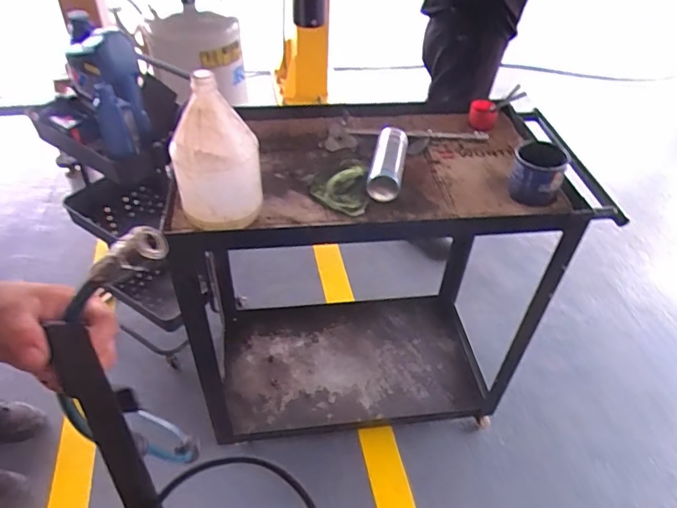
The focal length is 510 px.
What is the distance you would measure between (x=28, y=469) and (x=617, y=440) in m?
1.715

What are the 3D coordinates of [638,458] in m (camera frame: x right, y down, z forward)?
(0.882, 0.601, 1.489)

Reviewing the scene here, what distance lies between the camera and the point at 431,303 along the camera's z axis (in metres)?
1.761

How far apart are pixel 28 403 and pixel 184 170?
1.080 m

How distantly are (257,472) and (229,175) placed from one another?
2.953ft

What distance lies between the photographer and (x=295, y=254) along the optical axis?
1.622 metres

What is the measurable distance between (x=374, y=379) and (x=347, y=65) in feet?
6.120

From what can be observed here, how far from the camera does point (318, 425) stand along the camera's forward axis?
1.457m

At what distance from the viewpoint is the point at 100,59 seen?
4.498 feet

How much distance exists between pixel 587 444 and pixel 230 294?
122.0 cm

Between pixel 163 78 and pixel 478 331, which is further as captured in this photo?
pixel 478 331

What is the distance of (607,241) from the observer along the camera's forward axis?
2121 mm

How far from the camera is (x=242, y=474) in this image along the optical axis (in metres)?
1.379

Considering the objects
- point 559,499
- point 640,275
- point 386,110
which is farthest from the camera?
point 640,275

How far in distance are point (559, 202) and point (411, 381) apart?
2.525 feet

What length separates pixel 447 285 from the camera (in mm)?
1760

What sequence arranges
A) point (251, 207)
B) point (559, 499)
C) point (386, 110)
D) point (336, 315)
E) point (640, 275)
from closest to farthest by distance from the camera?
1. point (251, 207)
2. point (386, 110)
3. point (559, 499)
4. point (336, 315)
5. point (640, 275)

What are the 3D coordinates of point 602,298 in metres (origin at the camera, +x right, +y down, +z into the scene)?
(1.017, 0.169, 1.950)

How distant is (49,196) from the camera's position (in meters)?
2.286

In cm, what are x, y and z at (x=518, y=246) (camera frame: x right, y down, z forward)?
(69.9, -3.1, 197.4)

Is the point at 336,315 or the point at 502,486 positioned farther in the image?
the point at 336,315

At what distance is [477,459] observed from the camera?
1.500 metres

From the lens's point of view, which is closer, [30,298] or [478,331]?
[30,298]
